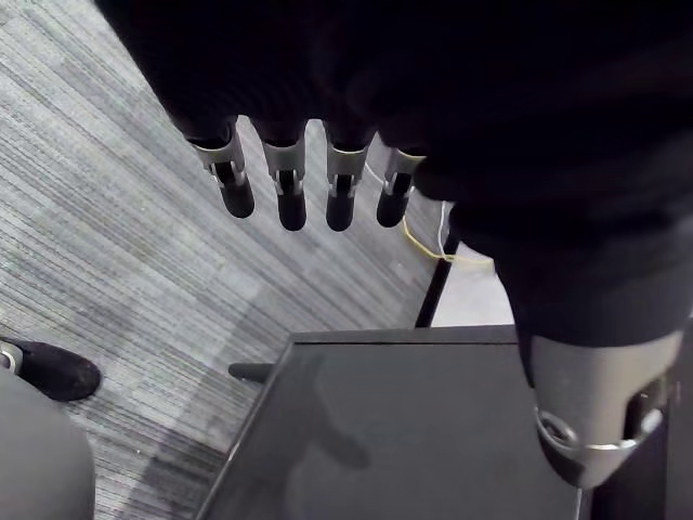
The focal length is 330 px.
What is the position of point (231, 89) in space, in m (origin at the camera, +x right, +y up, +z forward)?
(-0.029, 0.042, 0.076)

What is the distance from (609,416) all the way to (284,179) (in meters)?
0.138

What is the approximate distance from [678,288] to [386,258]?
32.37 inches

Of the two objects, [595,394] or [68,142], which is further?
[68,142]

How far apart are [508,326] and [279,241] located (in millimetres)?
550

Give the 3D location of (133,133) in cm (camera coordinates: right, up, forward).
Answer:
(-38.0, 23.3, 56.0)

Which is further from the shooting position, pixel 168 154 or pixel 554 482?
pixel 168 154

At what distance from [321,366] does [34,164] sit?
1.716 feet

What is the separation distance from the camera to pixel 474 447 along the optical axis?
0.682 ft

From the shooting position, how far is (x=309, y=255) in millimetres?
743

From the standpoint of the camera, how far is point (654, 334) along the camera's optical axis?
62 mm

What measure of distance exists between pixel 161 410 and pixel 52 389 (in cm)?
15.5

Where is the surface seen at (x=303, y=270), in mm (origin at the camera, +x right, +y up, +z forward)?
(-115, -2, 732)

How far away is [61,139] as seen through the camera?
0.502m

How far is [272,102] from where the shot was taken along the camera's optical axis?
0.080 metres

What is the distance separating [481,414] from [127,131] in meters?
0.668

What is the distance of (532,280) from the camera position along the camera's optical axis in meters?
0.067

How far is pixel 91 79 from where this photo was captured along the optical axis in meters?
0.530

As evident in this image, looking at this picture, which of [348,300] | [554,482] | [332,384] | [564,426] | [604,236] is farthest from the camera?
[348,300]

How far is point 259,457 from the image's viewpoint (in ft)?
1.166

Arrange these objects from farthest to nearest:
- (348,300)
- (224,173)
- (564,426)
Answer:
(348,300), (224,173), (564,426)

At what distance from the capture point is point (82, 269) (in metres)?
0.505
